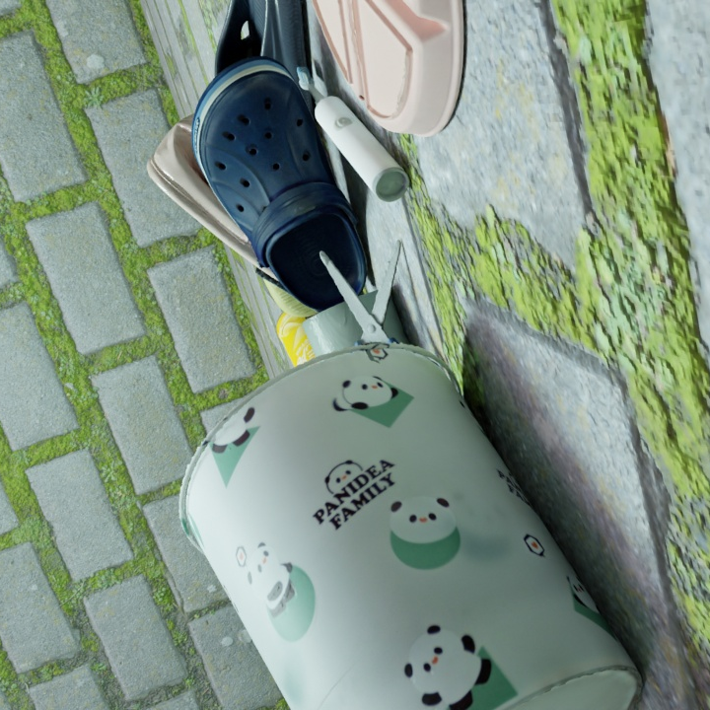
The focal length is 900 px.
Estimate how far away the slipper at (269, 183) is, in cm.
78.2
